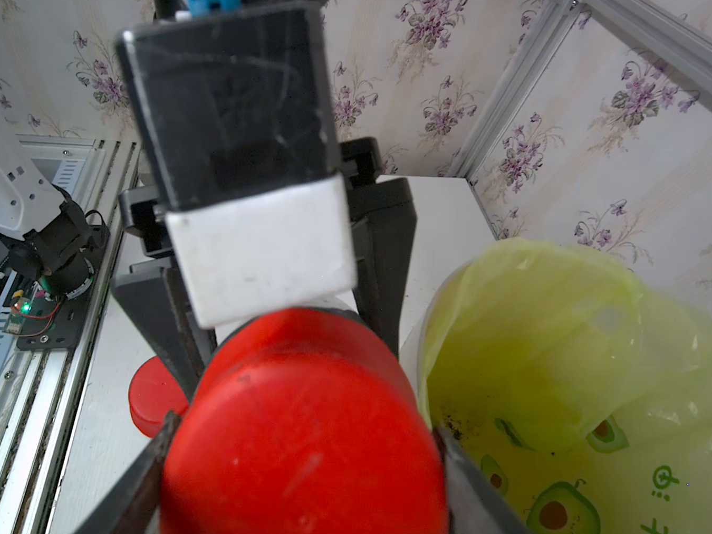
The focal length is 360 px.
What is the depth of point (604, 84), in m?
0.55
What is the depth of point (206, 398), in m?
0.07
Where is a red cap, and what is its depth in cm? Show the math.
Location: (303, 466)
Edge pixels: (175, 435), (431, 435)
Size in the image = 431 - 175 = 256 px
True size ≈ 5.1 cm
Depth = focal length * true size / size in the image = 360 * 5.1 / 256 = 7.2 cm
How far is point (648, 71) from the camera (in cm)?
49.1
